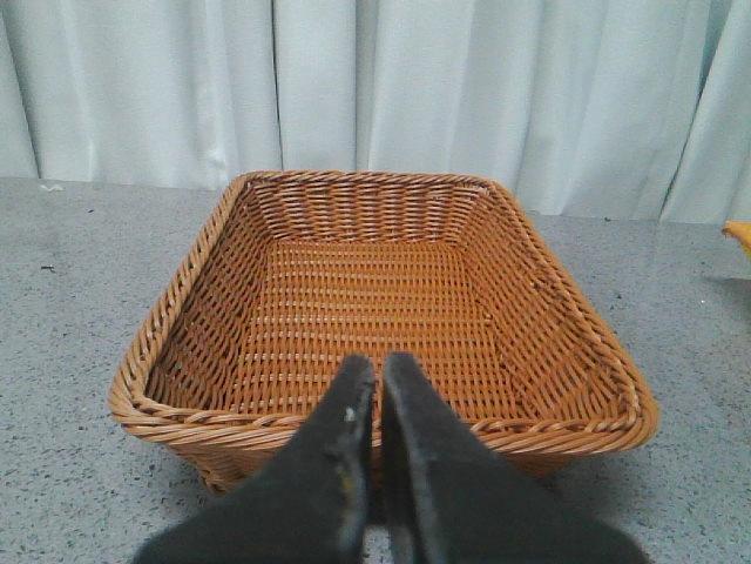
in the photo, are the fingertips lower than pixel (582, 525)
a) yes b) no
b
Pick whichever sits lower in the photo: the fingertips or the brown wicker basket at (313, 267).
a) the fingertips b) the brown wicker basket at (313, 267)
a
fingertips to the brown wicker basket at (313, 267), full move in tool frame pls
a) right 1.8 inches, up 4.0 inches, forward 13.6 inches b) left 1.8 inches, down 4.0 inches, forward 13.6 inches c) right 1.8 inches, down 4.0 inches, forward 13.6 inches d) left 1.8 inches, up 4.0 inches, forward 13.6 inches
b
